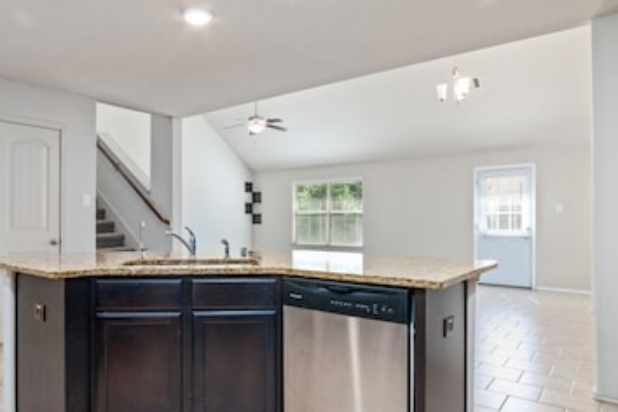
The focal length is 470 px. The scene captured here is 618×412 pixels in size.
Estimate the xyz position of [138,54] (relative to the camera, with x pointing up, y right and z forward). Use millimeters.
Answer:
(1107, -1262, 3333)

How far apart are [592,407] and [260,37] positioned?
9.92 ft

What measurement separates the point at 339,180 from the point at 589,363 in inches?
239

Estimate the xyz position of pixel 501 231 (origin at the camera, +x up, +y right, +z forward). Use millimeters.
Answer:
(-416, 2937, 7991)

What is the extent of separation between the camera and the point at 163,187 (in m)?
5.50

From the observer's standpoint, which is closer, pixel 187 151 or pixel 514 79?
pixel 514 79

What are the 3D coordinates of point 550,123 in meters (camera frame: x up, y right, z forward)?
(1.10, 3.18, 7.04)

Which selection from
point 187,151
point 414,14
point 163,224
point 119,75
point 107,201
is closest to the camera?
point 414,14

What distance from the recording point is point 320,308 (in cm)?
211

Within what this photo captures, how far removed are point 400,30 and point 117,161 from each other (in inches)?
192

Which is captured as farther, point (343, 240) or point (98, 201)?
point (343, 240)

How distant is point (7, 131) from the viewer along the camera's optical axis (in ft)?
12.3

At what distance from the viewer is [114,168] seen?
658 cm

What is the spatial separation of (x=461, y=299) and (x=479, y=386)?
1.34 m

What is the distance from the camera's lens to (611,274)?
3.12 meters

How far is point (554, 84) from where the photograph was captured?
6.37m

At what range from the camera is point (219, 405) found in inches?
86.3

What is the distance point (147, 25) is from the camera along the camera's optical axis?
9.32 feet

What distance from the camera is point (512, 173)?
312 inches

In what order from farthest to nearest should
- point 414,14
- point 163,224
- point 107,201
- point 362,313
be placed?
1. point 107,201
2. point 163,224
3. point 414,14
4. point 362,313

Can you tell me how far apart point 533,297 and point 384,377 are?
5.64 m

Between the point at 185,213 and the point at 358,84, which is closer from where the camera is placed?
the point at 358,84

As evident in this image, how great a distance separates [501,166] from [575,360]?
4462 mm
